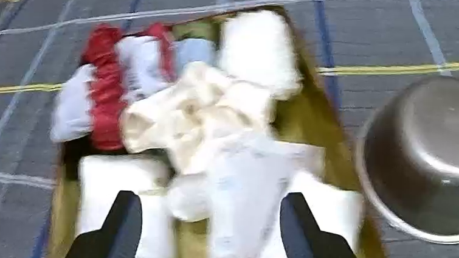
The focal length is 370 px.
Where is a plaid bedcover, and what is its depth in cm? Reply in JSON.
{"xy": [429, 8], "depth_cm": 33.4}
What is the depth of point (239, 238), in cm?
18.9
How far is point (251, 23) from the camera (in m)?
0.281
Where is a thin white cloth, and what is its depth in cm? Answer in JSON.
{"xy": [246, 215], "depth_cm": 19.2}
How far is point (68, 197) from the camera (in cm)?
22.0
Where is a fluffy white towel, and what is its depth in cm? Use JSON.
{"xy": [258, 56], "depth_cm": 26.2}
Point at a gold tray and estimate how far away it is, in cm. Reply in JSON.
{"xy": [328, 106], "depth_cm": 22.3}
